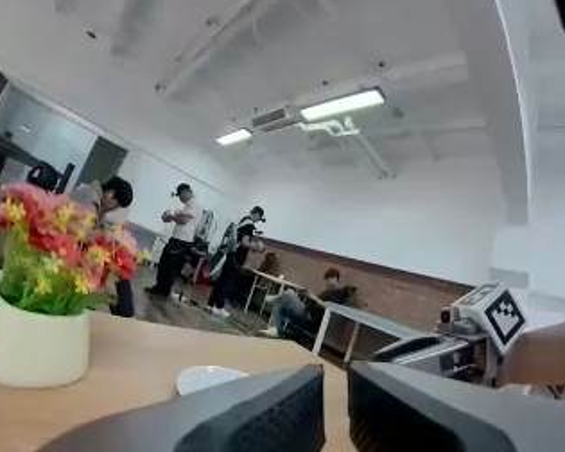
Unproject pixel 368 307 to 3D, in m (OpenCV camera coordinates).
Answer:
(1.169, 1.144, 3.520)

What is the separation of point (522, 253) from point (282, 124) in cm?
340.3

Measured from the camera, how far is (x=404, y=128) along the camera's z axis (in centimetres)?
326.5

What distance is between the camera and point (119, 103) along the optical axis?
5250mm

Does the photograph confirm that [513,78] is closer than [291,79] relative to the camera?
Yes

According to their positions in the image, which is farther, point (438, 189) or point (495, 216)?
point (438, 189)

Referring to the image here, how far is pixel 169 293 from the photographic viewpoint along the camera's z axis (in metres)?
3.688

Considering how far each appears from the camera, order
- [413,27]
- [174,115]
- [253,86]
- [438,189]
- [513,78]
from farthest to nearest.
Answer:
1. [174,115]
2. [253,86]
3. [438,189]
4. [413,27]
5. [513,78]

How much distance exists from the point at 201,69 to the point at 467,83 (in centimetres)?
404.2

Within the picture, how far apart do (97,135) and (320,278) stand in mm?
6253

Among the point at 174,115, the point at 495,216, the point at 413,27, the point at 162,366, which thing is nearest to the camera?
the point at 162,366

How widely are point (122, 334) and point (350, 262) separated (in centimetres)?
378.7

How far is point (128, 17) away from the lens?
3601 millimetres

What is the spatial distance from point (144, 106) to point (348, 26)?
192.37 inches

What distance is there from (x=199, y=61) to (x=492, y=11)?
4197 millimetres

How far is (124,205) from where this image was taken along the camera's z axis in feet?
6.056

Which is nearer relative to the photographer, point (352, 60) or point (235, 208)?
point (352, 60)

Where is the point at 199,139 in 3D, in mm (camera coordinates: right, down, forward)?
(-1945, -2000, 6130)

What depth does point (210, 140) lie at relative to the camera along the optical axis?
6.224 meters

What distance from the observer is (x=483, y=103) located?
1174mm

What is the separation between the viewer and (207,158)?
245.05 inches

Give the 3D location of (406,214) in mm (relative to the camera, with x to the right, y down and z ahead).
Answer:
(1708, -164, 3487)

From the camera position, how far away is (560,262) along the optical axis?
1829 millimetres
